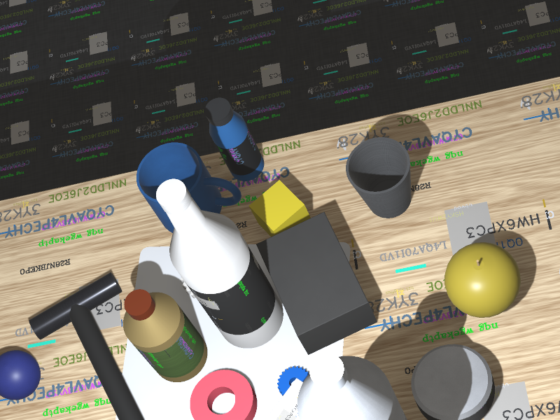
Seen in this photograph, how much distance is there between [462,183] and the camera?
159.1cm

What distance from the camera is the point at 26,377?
155.7 cm

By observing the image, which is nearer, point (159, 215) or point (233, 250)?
point (233, 250)

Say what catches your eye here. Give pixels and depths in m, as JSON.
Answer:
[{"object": "ball", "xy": [18, 374], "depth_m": 1.553}]

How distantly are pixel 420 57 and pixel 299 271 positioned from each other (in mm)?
1322

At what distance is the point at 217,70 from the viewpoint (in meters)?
2.869

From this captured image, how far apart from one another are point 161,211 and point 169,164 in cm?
7.3

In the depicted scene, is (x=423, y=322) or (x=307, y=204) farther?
(x=307, y=204)

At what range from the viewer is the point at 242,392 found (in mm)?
1514

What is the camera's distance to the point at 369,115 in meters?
2.731

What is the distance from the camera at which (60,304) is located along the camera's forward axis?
1613mm

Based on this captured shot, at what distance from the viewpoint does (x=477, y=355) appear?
145.3 cm

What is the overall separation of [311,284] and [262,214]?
0.378 feet

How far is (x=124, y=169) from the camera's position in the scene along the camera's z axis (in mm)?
2809

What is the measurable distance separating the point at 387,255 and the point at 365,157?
0.113 meters

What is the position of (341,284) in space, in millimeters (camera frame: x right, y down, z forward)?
(67, 81, 1504)

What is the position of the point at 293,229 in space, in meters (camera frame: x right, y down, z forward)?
(0.015, 0.022, 1.550)
